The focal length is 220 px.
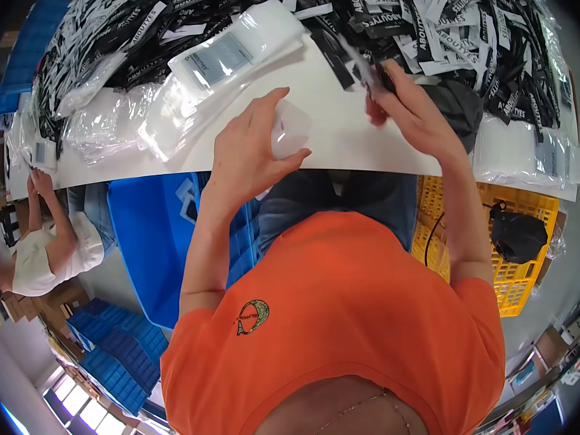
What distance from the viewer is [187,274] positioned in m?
0.329

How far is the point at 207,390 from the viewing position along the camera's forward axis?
0.156m

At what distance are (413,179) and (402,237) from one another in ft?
0.473

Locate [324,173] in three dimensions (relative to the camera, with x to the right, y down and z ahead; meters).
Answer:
(0.088, -0.114, 0.565)

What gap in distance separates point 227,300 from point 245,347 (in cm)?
8.2

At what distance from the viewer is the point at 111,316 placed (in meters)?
1.552

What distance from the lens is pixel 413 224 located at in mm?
494

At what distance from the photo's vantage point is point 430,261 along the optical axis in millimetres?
684

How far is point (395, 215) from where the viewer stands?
0.457m

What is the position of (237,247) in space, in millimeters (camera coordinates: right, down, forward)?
(-190, 108, 783)

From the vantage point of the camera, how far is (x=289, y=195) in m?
0.544

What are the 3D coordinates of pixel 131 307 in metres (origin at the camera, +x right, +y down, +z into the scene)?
(-1.599, 0.901, 1.688)

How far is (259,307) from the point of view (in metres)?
0.229

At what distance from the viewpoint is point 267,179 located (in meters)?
0.258
